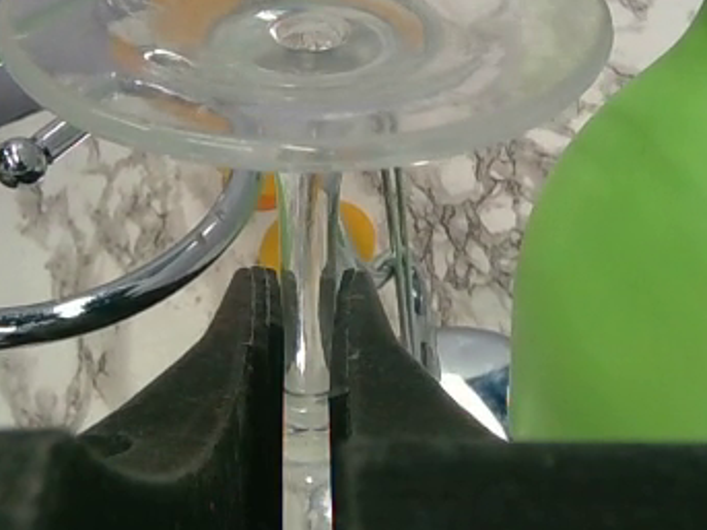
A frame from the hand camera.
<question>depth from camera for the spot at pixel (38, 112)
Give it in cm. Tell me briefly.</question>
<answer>Measured from the camera, the spot at pixel (38, 112) is 68.9 cm away.</answer>
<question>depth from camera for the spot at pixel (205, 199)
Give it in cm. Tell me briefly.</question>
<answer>Measured from the camera, the spot at pixel (205, 199) is 56.2 cm away.</answer>
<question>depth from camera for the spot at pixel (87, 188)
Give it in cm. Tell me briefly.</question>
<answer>Measured from the camera, the spot at pixel (87, 188) is 59.7 cm away.</answer>
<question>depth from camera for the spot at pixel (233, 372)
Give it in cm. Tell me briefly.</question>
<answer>Measured from the camera, the spot at pixel (233, 372) is 9.6 cm away.</answer>
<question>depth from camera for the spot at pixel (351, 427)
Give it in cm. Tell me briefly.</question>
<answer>Measured from the camera, the spot at pixel (351, 427) is 7.9 cm away.</answer>
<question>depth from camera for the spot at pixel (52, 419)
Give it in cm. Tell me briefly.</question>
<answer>Measured from the camera, the spot at pixel (52, 419) is 47.9 cm away.</answer>
